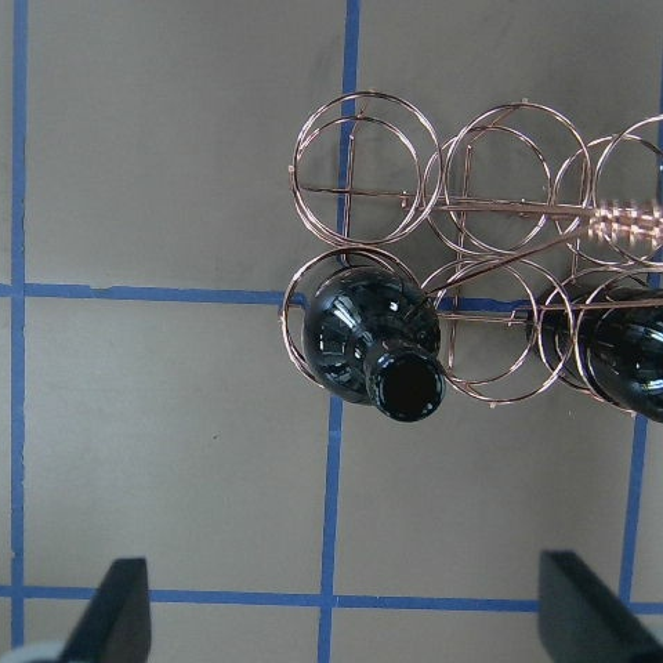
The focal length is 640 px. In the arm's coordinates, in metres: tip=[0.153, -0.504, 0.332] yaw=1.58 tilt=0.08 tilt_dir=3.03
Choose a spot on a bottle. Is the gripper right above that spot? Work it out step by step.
Bottle: at (369, 318)
Going straight down, the gripper lands at: (304, 393)
Error right in the picture: about 0.028 m
Error up in the picture: about 0.059 m
Picture right, in the arm's axes = (cos(yaw), sin(yaw)) = (cos(1.58), sin(1.58)) = (-0.009, 1.000)
Picture up, in the arm's axes = (-sin(yaw), cos(yaw)) = (-1.000, -0.009)
Move = error right * picture right + error up * picture up = 0.028 * (-0.009, 1.000) + 0.059 * (-1.000, -0.009) = (-0.059, 0.027) m
Goal = tip + move = (0.153, -0.504) + (-0.059, 0.027) = (0.094, -0.477) m
Length of the move = sqrt((-0.059)^2 + 0.027^2) = 0.065 m
Lined up (within 0.02 m)? 0.065 >= 0.02, so no
